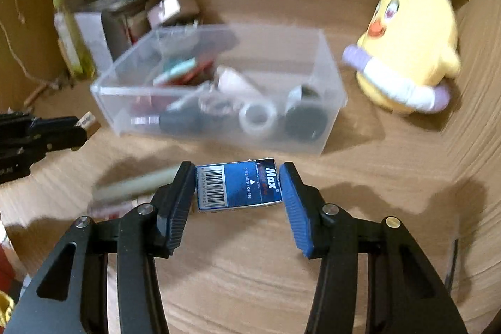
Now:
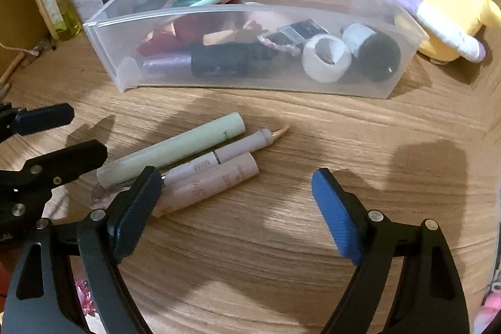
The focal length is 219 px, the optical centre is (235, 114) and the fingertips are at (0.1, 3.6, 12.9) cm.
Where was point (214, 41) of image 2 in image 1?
[176, 107]
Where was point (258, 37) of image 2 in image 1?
[202, 107]
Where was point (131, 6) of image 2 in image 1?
[135, 61]
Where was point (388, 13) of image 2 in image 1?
[330, 77]
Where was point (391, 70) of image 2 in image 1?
[316, 133]
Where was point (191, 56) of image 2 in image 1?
[159, 119]
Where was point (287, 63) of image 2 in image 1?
[233, 123]
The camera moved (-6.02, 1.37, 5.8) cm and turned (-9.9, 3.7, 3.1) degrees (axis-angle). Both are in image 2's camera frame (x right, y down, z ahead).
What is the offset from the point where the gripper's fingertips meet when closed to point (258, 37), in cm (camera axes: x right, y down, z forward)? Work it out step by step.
In image 1: (202, 107)
Lens distortion: small
Corrected for the turn = (202, 107) rotated by (9.9, -3.7, -3.1) degrees = (185, 70)
Disparity in x = 185 - 258 = -73 px
Pixels from centre = 185 - 235 = -50 px
Depth = (focal length * move right - pixels from centre * move ahead) / disparity = (219 * (-6.02) - (-50) * 5.8) / (-73) = (-1318.38 - (-290)) / (-73) = -1028.38 / (-73) = 14.1 cm
Right of the camera: about 1.6 cm
Down from the camera: about -5.2 cm
Offset = (right, down, depth) - fingertips = (1.6, -5.2, 14.1) - (0.1, 3.6, 12.9) = (1.5, -8.8, 1.2) cm
Would closing now pinch that exact spot? no
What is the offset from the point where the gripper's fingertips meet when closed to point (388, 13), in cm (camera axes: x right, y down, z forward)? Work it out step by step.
In image 1: (330, 77)
Lens distortion: too large to triangulate
Depth by eye: about 14.9 cm
Right of the camera: about 14.2 cm
Down from the camera: about -9.4 cm
Offset = (right, down, depth) - fingertips = (14.2, -9.4, 14.9) - (0.1, 3.6, 12.9) = (14.1, -13.0, 2.0) cm
Would closing now pinch that exact spot? no
